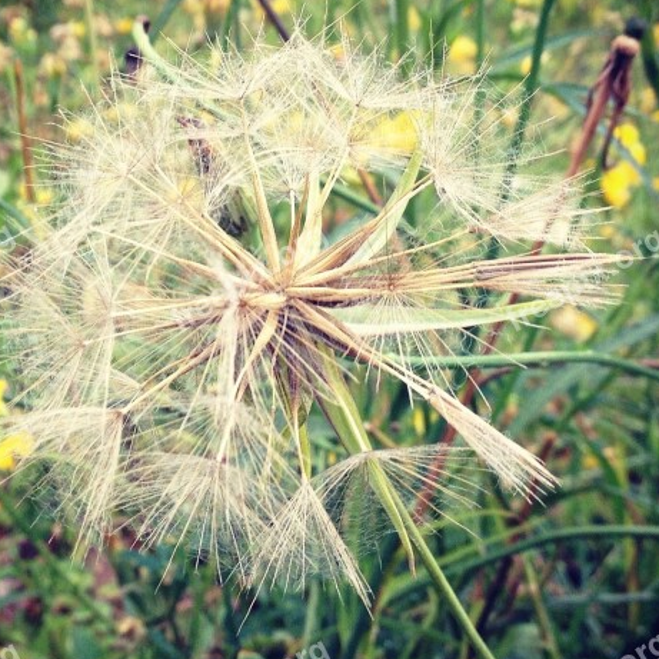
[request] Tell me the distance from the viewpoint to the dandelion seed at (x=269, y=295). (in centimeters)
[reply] 15.4 centimeters
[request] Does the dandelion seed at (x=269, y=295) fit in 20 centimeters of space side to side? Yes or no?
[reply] Yes
